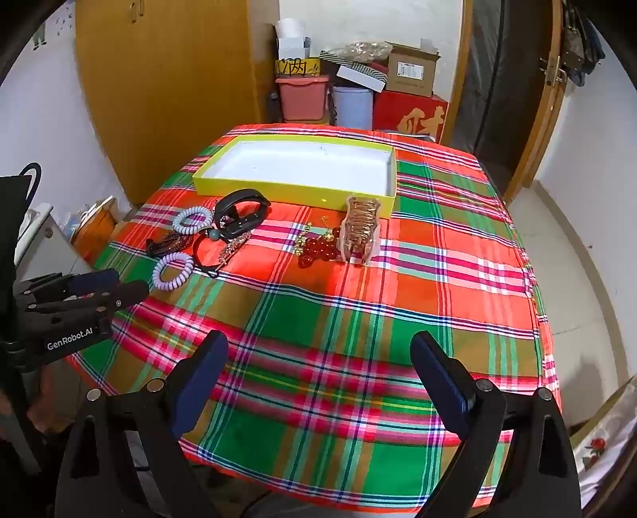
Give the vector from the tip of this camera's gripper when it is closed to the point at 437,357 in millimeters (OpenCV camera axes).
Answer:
(48, 0, -42)

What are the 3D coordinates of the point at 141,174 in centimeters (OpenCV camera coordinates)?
(-82.6, -43.9, 87.2)

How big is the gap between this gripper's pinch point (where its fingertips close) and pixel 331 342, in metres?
0.07

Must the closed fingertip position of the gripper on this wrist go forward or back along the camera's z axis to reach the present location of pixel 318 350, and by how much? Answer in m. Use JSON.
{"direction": "forward", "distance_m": 0.061}

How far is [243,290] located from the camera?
0.742 feet

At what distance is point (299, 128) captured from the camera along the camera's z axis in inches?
18.43

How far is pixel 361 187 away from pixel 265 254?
0.17 meters

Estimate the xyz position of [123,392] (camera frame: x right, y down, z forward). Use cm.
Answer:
(-18.1, 11.7, 15.3)

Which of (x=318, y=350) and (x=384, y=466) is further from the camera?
(x=318, y=350)

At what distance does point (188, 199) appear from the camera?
1.052 feet

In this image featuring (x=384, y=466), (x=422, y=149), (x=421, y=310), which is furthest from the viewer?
(x=422, y=149)

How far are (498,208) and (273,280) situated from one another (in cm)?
36.0

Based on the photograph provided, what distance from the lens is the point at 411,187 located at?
0.33 meters

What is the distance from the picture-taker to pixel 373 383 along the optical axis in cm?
17.1

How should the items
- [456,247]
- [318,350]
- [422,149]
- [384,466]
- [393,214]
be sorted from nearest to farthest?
[384,466]
[318,350]
[456,247]
[393,214]
[422,149]

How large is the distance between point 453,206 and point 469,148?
172.4 centimetres

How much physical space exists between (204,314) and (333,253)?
141 millimetres

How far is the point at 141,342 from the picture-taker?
7.34 inches

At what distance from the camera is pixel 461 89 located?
921 millimetres

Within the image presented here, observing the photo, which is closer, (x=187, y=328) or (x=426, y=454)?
(x=426, y=454)

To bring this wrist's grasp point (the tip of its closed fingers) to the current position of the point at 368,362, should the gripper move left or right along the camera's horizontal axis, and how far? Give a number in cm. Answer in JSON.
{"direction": "right", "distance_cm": 4.0}

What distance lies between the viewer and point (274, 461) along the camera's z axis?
5.25 inches

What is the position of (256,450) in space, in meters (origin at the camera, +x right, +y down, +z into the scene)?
(-0.044, 0.133, 0.138)

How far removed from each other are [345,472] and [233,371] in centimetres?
11.8

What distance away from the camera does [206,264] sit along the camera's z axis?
0.812 ft

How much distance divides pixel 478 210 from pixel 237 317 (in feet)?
1.15

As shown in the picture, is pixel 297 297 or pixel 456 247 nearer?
pixel 297 297
